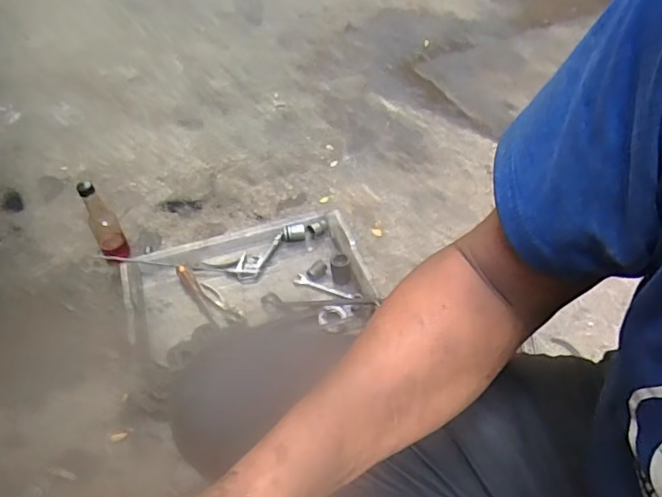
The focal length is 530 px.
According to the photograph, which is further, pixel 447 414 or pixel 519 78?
pixel 519 78

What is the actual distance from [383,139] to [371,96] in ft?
0.688

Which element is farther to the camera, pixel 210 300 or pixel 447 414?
pixel 210 300

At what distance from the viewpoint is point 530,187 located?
11.88 inches

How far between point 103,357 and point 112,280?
20.3cm

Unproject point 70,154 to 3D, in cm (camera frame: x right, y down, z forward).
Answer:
(-65.9, -23.4, 136.3)

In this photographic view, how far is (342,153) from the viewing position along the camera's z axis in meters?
1.338

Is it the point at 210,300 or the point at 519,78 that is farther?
the point at 519,78

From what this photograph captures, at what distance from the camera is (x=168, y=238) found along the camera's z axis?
113.9cm

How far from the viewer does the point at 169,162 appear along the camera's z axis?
1.341 meters

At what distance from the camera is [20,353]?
91.0 centimetres

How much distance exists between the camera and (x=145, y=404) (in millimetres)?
846

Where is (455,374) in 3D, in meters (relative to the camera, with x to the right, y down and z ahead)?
(0.077, 0.078, 0.326)

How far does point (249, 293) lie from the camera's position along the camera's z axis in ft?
3.304

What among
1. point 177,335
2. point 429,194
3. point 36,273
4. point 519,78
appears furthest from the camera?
point 519,78

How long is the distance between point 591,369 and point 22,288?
3.351 ft

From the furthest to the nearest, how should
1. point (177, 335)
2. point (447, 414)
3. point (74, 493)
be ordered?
point (177, 335)
point (74, 493)
point (447, 414)

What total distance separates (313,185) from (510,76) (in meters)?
0.708

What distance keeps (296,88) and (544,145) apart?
134.6 cm

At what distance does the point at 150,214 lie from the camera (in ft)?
3.962

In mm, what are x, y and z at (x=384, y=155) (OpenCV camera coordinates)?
(131, -225, 1329)

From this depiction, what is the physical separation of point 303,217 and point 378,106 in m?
0.495

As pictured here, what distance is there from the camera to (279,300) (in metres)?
0.987
